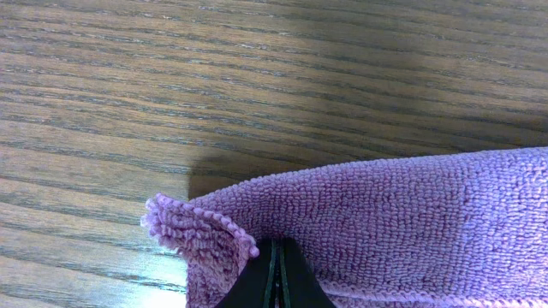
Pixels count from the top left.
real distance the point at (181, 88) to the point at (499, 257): 13 cm.
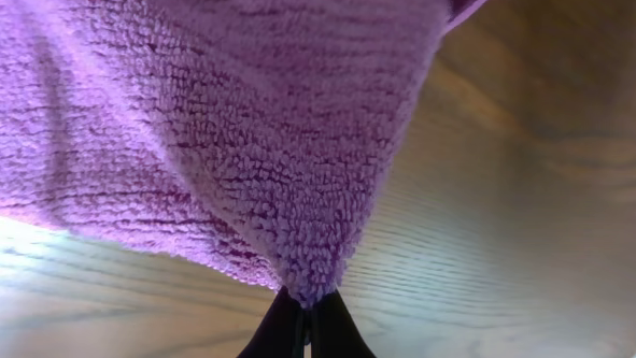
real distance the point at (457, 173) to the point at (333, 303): 19 cm.
